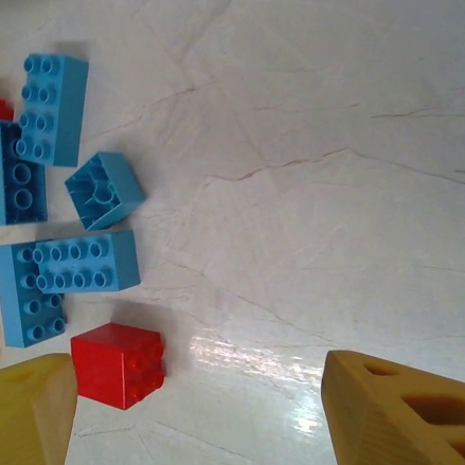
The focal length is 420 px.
A speaker who always confuses left and right asks for 'the right one' of the red lego at x=117, y=357 and the blue brick at x=13, y=180 in this picture. Which do they actually want, the red lego at x=117, y=357 or the blue brick at x=13, y=180?
the blue brick
When adding a border on one side to centre the red lego at x=117, y=357, which side gets the border, right or left?
left
